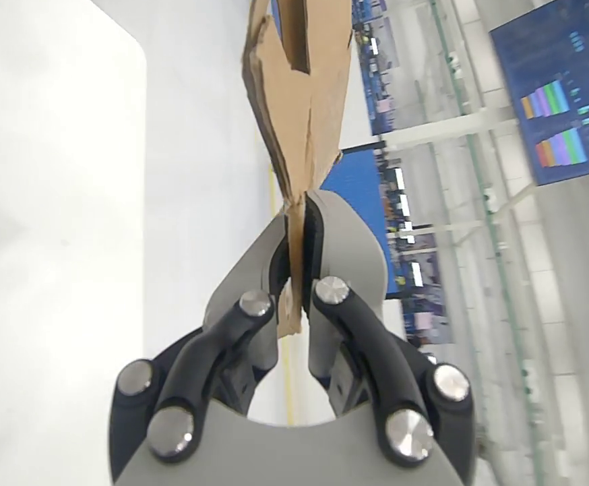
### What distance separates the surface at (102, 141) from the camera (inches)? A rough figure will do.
25 in

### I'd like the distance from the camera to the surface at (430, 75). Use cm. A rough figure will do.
402 cm

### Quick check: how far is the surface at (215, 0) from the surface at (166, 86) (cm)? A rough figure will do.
153 cm

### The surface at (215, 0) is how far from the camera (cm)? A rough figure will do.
281 cm

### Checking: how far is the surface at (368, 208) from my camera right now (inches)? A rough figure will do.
127 in

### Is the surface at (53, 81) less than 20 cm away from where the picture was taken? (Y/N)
N

